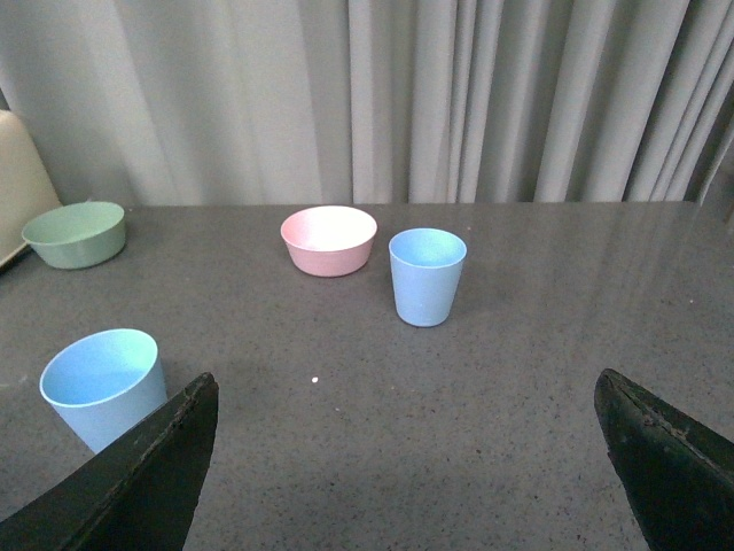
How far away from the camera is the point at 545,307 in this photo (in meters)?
0.507

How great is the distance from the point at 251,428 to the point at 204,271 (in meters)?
0.263

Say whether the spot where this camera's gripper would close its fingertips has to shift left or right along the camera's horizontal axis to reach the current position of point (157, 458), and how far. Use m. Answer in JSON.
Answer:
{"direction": "left", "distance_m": 0.042}

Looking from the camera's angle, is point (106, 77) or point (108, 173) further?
point (108, 173)

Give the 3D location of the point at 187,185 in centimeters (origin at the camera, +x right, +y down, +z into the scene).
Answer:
(-28.5, -15.1, 72.1)

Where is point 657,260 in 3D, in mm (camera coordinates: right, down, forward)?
(377, -27, 587)

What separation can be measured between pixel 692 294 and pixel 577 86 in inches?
12.58

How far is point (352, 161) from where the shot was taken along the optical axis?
2.336ft

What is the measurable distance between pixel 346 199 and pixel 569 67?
0.374 meters

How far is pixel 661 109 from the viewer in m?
0.651

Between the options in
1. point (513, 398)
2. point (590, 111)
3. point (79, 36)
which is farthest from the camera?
point (590, 111)

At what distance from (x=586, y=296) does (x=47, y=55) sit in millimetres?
767

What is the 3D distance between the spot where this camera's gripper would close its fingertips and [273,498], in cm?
26.8

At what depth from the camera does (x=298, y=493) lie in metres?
0.325

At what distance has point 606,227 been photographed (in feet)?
2.179

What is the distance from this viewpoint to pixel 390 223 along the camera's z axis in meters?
0.679

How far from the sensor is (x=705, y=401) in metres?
0.393

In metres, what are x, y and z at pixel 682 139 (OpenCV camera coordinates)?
(0.469, -0.210, 0.671)

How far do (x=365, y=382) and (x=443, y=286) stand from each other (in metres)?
0.119

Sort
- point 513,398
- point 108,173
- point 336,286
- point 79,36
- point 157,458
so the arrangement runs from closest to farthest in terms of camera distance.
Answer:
1. point 157,458
2. point 513,398
3. point 336,286
4. point 79,36
5. point 108,173

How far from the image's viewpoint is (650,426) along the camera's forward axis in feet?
0.267

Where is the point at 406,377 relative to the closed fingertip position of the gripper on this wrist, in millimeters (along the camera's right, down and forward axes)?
(28, 66, 318)

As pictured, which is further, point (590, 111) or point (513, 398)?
point (590, 111)

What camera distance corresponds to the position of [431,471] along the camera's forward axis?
339mm

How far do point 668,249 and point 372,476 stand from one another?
1.707 feet

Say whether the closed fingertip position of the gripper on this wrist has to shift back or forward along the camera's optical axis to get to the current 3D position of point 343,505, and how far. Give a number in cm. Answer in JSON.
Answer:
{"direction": "forward", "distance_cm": 21.7}

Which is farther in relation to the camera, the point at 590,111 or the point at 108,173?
the point at 108,173
